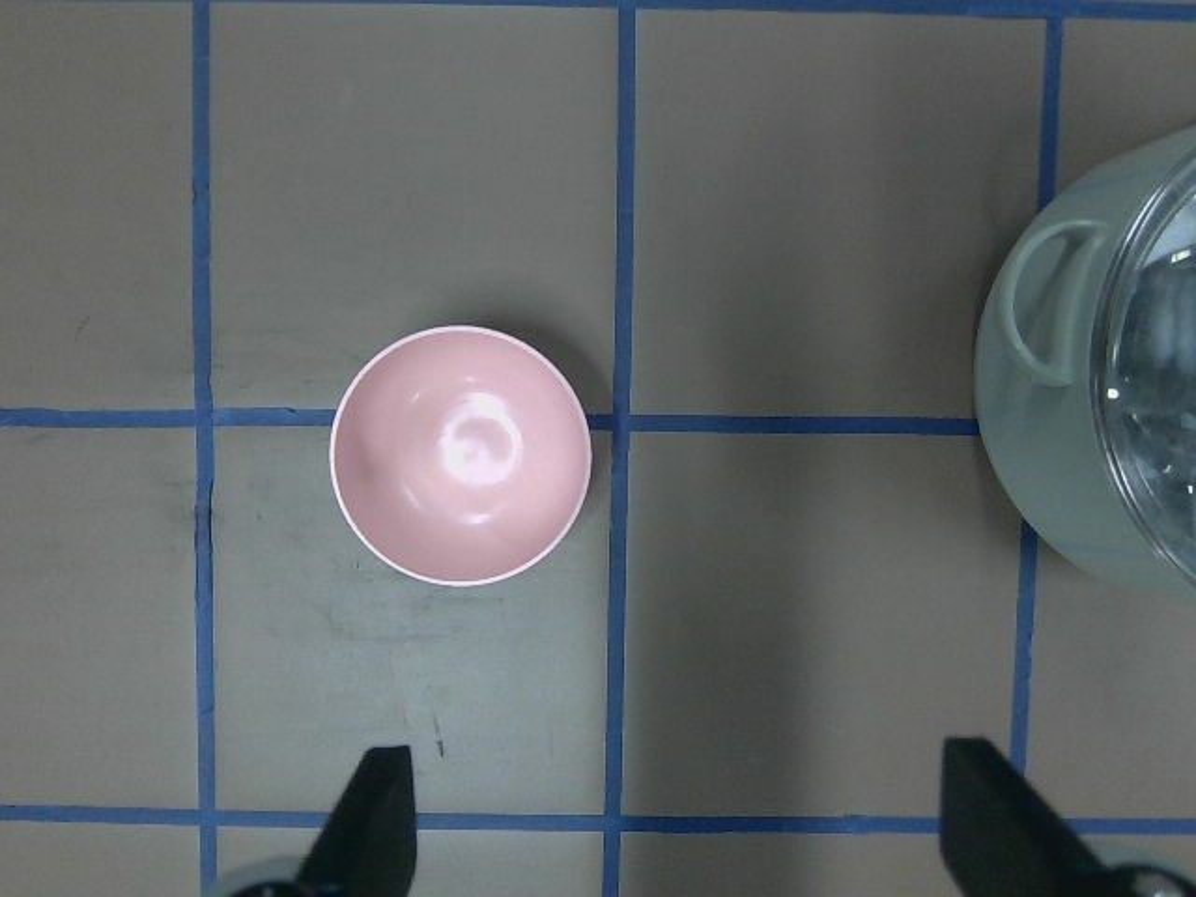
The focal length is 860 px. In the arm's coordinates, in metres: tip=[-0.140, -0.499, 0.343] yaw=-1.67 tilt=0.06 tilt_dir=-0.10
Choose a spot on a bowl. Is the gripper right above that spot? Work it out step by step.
Bowl: at (458, 453)
Spot straight below the gripper: (625, 523)
Offset right in the image ≈ -0.095 m
Offset up in the image ≈ 0.043 m
Image right, in the arm's axes = (cos(yaw), sin(yaw)) = (cos(-1.67), sin(-1.67)) = (-0.099, -0.995)
Image up, in the arm's axes = (-sin(yaw), cos(yaw)) = (0.995, -0.099)
Move = offset right · image right + offset up · image up = -0.095 · (-0.099, -0.995) + 0.043 · (0.995, -0.099) = (0.052, 0.090) m
New position = tip + move = (-0.140, -0.499) + (0.052, 0.090) = (-0.088, -0.409) m
Length of the move = √(0.052² + 0.090²) = 0.104 m
Lined up (within 0.02 m)? 0.104 ≥ 0.02, so no
